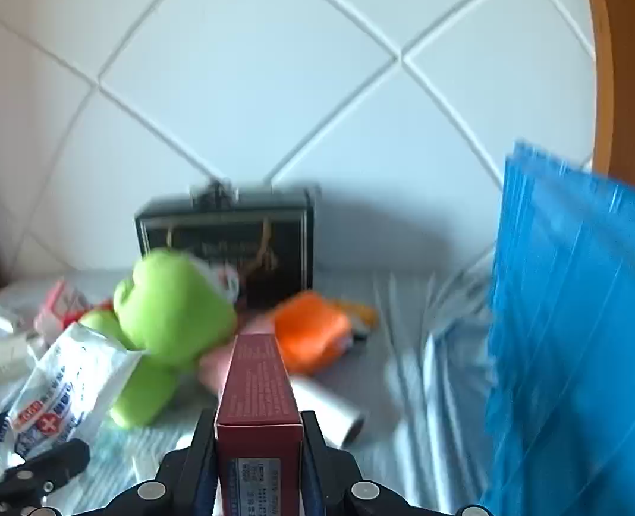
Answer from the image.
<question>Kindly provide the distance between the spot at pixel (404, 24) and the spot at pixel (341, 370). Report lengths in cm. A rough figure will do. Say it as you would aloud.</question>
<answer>sixty centimetres</answer>
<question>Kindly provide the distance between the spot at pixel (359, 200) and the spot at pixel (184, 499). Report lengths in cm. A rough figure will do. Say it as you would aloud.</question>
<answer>sixty-seven centimetres</answer>
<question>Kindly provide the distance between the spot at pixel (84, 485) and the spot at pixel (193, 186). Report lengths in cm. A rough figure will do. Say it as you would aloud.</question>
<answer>fifty-six centimetres</answer>
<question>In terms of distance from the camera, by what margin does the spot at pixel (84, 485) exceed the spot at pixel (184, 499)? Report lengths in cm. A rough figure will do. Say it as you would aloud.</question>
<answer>twenty centimetres</answer>
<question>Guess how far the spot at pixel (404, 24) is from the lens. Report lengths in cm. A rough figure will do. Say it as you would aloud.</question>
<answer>fifty-six centimetres</answer>
